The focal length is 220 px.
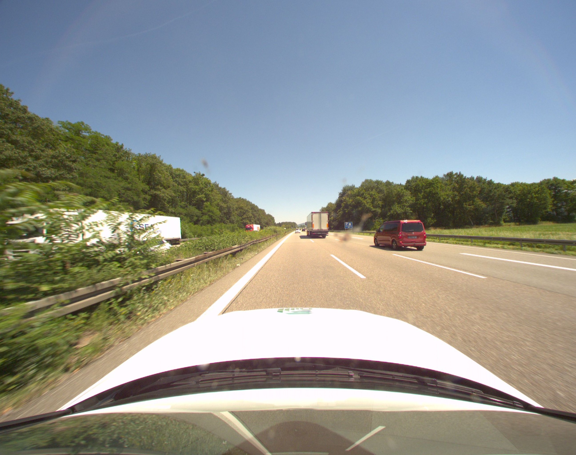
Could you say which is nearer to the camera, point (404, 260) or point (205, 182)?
point (404, 260)

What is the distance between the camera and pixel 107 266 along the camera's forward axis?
3812 mm

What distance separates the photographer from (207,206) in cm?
6875

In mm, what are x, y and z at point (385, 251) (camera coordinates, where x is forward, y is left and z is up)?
(13669, -5939, -1569)

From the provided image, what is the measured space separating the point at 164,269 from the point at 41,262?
2.20 metres

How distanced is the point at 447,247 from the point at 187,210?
68578 millimetres

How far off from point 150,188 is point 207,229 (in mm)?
18328

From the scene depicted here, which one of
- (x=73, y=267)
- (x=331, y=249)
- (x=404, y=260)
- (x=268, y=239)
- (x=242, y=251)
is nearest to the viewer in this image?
(x=73, y=267)

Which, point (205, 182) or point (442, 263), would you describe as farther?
point (205, 182)

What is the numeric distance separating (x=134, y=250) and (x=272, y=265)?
5.31 m

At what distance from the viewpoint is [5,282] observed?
230 centimetres

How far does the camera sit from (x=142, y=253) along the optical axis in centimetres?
456

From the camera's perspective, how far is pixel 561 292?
4.77 metres

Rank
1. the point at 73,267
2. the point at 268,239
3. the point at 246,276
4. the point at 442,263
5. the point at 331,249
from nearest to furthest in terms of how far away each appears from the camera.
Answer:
the point at 73,267 → the point at 246,276 → the point at 442,263 → the point at 331,249 → the point at 268,239

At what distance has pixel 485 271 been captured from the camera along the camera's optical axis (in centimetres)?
709

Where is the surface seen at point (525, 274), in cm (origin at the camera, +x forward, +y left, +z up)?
(658, -715, -145)

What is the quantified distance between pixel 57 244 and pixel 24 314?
90 cm

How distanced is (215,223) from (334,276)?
69.3 metres

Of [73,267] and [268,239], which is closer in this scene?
[73,267]

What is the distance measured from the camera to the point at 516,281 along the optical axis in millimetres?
5802

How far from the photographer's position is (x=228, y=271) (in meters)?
7.92

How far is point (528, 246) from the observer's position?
1480 cm

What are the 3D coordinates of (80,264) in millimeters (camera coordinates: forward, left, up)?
(3179, 3127, -565)
